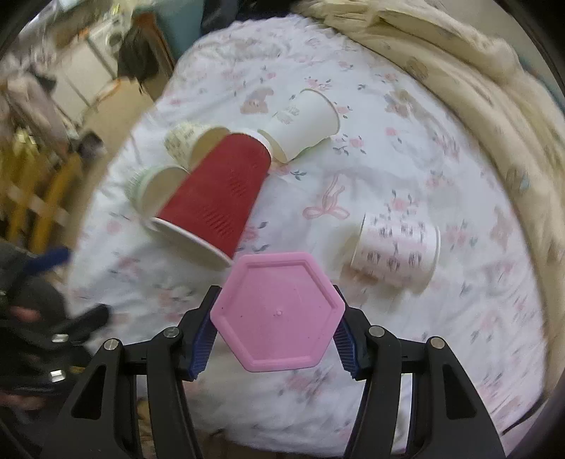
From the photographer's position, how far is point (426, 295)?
18.3 cm

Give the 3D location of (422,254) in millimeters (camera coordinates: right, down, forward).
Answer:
(120, 15, 145)

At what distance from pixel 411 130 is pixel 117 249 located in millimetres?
445

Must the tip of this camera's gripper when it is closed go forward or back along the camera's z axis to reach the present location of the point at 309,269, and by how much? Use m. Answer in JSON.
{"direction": "back", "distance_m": 0.044}

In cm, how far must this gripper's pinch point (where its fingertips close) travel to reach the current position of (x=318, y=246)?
10.2

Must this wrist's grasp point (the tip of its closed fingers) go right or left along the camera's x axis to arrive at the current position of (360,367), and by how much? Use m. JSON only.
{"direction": "right", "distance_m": 0.029}

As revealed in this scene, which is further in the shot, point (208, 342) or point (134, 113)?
point (134, 113)

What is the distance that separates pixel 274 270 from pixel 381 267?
4.73 inches

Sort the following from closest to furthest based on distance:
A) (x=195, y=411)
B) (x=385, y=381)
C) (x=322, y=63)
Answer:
(x=385, y=381) → (x=195, y=411) → (x=322, y=63)

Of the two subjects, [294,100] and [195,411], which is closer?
[195,411]

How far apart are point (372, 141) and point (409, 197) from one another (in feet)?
0.302

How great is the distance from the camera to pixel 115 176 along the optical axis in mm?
251

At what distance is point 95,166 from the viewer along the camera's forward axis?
1.004m

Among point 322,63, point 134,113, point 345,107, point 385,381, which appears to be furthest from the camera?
point 134,113

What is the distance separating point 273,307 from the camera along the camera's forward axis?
0.080 m

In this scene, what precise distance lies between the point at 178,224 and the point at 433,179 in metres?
0.301

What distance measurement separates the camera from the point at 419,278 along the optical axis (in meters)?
0.147

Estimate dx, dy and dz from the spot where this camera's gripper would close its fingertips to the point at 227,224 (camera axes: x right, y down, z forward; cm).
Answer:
(-3.9, -4.5, 4.7)

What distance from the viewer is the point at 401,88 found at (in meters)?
0.283

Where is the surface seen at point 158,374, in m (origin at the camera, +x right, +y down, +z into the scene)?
(-0.037, 0.045, 0.052)

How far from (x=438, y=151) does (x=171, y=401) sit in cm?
37.2

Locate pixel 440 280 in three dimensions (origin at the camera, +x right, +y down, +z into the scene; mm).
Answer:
(183, 50, 184)

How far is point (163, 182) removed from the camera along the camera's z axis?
19.2 centimetres

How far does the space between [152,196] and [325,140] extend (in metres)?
0.216

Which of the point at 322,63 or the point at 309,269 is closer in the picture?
the point at 309,269

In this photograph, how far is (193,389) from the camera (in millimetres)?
164

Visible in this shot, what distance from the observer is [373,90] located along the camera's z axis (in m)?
0.294
